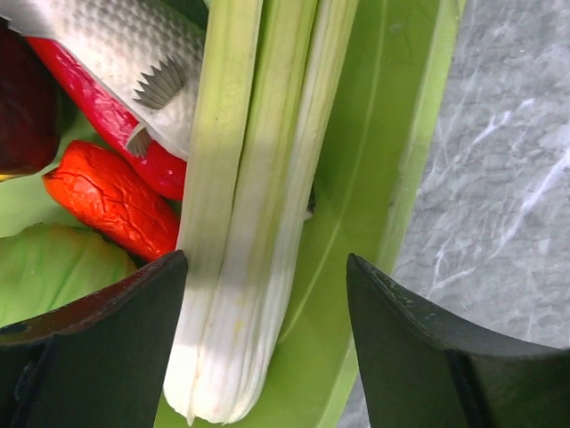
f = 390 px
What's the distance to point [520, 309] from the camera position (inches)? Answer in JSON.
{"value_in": 10.3}
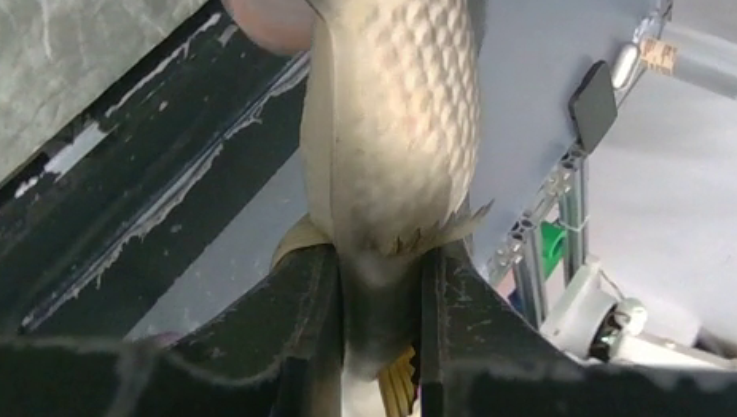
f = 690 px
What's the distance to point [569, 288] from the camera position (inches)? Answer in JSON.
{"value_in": 39.9}
